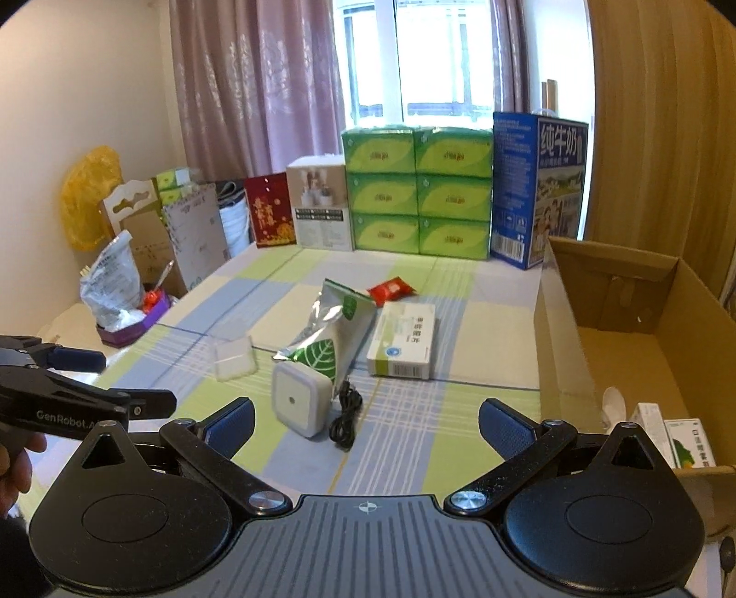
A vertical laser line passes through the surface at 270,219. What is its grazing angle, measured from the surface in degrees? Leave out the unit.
1
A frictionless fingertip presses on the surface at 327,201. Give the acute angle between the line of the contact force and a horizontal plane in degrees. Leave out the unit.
0
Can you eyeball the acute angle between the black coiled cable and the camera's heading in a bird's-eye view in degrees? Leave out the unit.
9
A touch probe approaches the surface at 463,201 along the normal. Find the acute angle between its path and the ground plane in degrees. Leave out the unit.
2
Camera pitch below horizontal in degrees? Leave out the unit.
31
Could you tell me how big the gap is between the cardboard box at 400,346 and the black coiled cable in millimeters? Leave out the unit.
29
